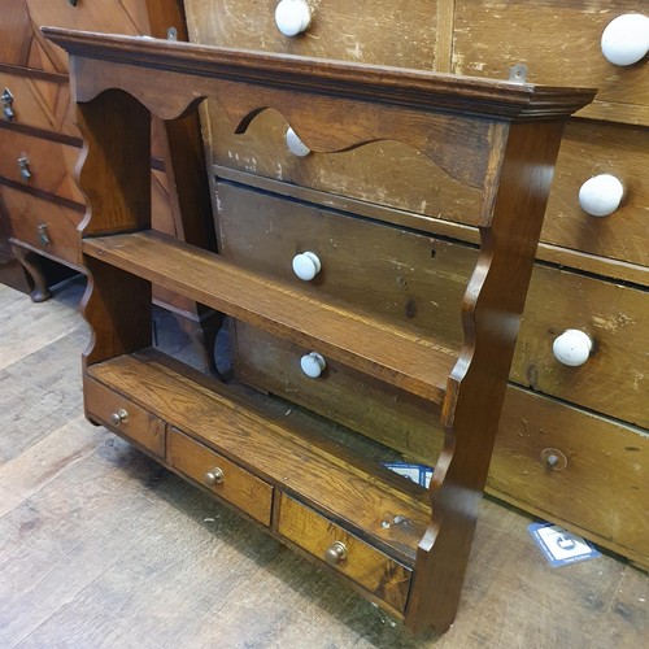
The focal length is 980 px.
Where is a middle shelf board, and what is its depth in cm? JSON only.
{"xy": [283, 310], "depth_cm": 162.1}
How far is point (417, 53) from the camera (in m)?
1.59
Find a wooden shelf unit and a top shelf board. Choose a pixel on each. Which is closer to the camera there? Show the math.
Wooden shelf unit: pixel (361, 340), depth: about 154.1 cm
Top shelf board: pixel (330, 78), depth: about 136.4 cm
Comparison: 136.4 < 154.1
Closer: top shelf board
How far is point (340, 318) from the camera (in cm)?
160.8
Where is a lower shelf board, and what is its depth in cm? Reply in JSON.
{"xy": [269, 467], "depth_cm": 168.4}
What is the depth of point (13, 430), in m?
2.10
